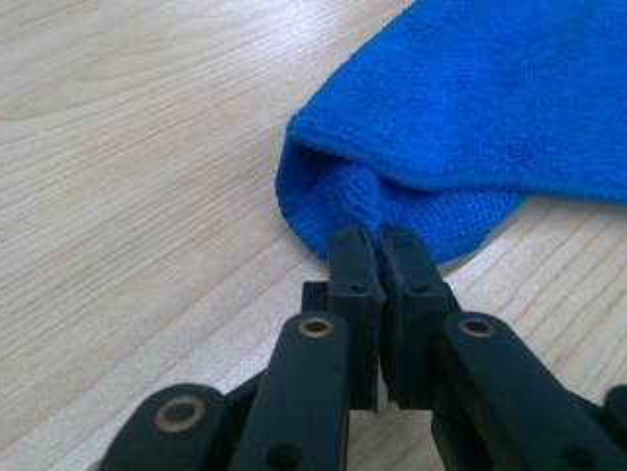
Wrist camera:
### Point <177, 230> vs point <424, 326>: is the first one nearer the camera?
No.

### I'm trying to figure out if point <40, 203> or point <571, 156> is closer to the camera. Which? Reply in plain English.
Of point <40, 203> and point <571, 156>, the one in front from the camera's view is point <571, 156>.

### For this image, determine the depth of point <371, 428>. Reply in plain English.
Point <371, 428> lies at roughly 10 centimetres from the camera.

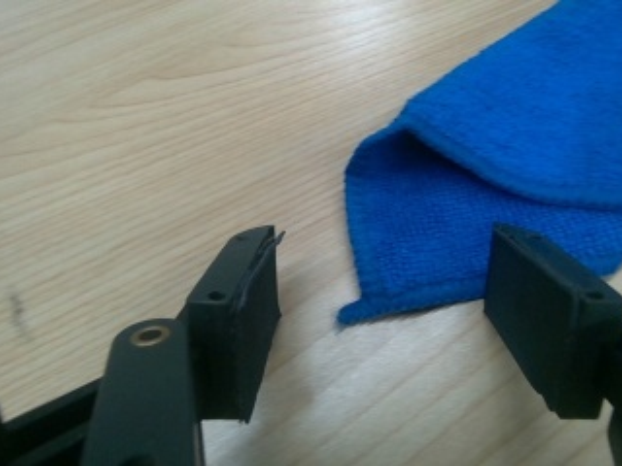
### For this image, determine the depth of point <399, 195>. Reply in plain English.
Point <399, 195> lies at roughly 11 centimetres from the camera.

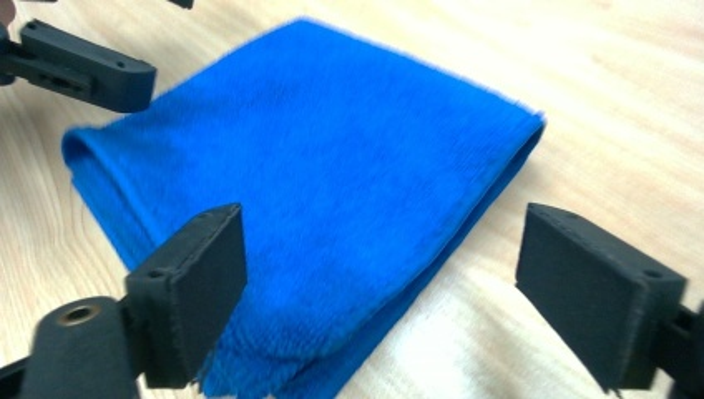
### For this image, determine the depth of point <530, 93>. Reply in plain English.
Point <530, 93> lies at roughly 18 centimetres from the camera.

